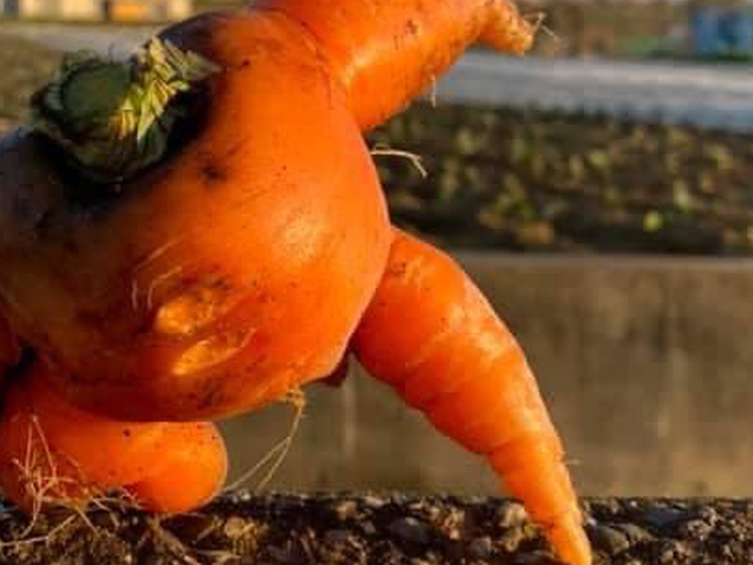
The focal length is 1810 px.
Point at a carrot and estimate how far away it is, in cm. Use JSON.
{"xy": [142, 305], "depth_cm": 27.0}
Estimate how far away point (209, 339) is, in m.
0.276
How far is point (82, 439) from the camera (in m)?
0.310
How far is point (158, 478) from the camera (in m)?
0.326
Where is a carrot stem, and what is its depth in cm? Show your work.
Location: (119, 106)
Edge pixels: (49, 136), (214, 64)
Size in the image = √((214 - 49)² + (136 - 64)²) = 180 px
Physical size ≈ 2.6 cm
Depth = focal length × physical size / size in the image = 1810 × 2.6 / 180 = 26.1 cm
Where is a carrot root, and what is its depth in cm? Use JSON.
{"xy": [471, 383], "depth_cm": 33.1}
